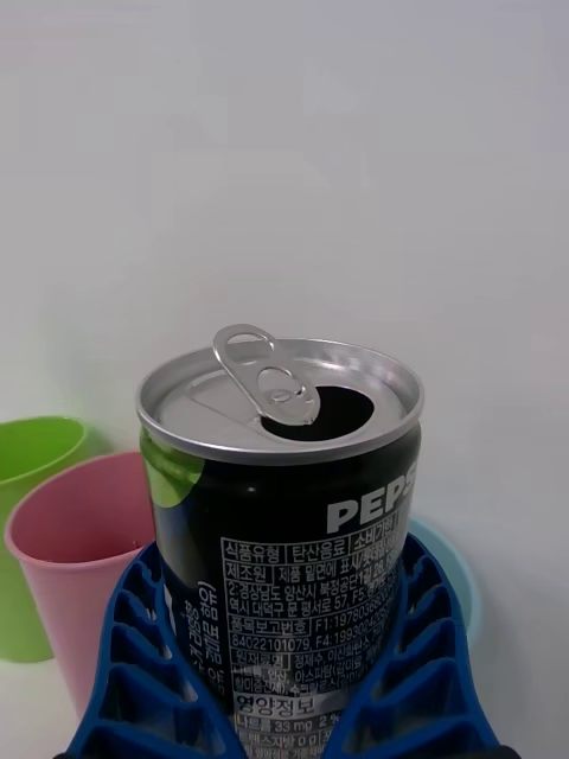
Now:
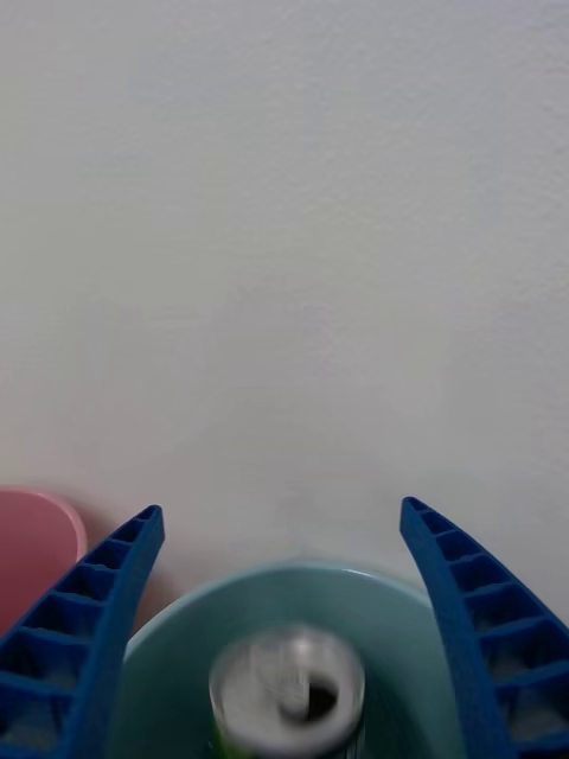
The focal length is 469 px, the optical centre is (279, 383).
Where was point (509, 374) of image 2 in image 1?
[465, 374]
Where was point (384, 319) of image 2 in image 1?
[395, 342]
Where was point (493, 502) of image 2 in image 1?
[464, 456]
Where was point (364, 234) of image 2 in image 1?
[383, 295]
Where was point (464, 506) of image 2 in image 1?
[447, 459]
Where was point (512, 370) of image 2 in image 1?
[466, 372]
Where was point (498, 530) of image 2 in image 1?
[469, 475]
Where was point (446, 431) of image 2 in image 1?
[433, 409]
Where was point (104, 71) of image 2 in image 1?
[248, 209]
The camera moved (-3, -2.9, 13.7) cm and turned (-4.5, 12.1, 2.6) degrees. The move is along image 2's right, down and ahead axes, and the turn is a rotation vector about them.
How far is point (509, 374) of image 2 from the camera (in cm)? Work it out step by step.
In image 1: (465, 374)
Lens distortion: small
Corrected for the turn = (465, 374) rotated by (4.5, -12.1, -2.6) degrees = (357, 333)
Disparity in x = 357 - 509 = -152 px
Pixels from centre = 357 - 279 = 78 px
Depth = (focal length · move right - pixels from centre · move ahead) / disparity = (469 · (-3) - 78 · 13.7) / (-152) = (-1407 - 1068.6) / (-152) = -2475.6 / (-152) = 16.3 cm
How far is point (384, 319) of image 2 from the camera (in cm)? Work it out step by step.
In image 1: (395, 342)
Lens distortion: small
Corrected for the turn = (395, 342) rotated by (4.5, -12.1, -2.6) degrees = (292, 303)
Disparity in x = 292 - 384 = -92 px
Pixels from centre = 292 - 279 = 13 px
Depth = (focal length · move right - pixels from centre · move ahead) / disparity = (469 · (-3) - 13 · 13.7) / (-92) = (-1407 - 178.1) / (-92) = -1585.1 / (-92) = 17.2 cm
